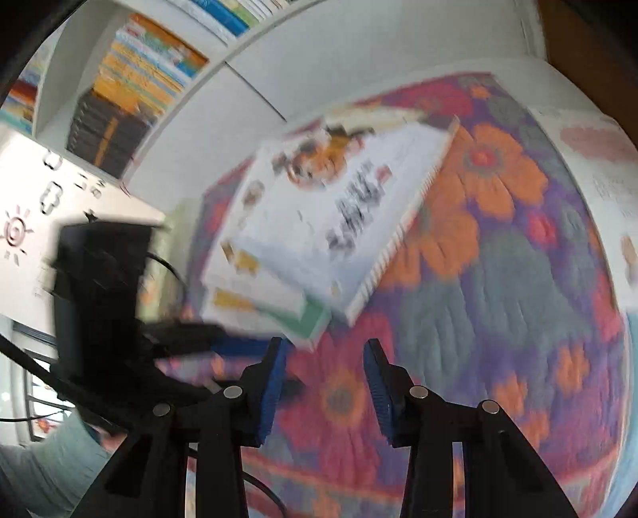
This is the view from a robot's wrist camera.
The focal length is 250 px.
Q1. What's the z-distance of point (517, 222) from the camera?
A1. ~12.6 cm.

Q2. Taking point (301, 120) as the closer one, how much farther is point (181, 176)?
A2. ~15.5 cm.

Q3. point (186, 290) vs point (208, 183), which is further away
A3. Point (208, 183).

Q4. So how far away from us is point (310, 239) in this picture?
A4. ~21.7 cm.

Q5. From where this photo was taken, how far away is point (233, 343)?
A5. ~16.7 cm.

Q6. Length of the straight line joining point (186, 290) and point (310, 239)?
A6. ~22.7 cm.

